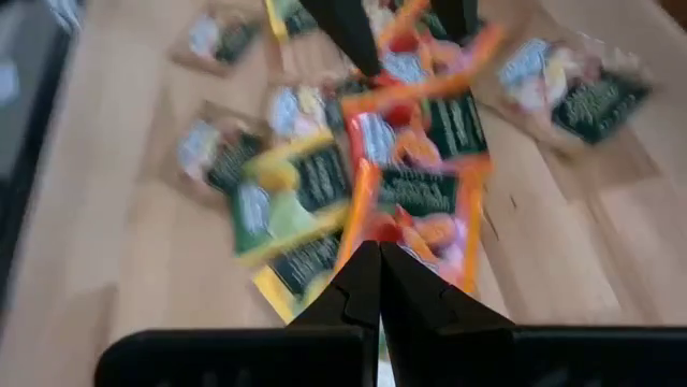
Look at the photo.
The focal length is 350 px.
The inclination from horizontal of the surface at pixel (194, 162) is 4°.
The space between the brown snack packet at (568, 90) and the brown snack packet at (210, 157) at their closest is 5.1 inches.
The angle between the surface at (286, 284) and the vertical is 87°.
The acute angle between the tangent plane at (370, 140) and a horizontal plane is 4°.
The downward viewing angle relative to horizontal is 61°.
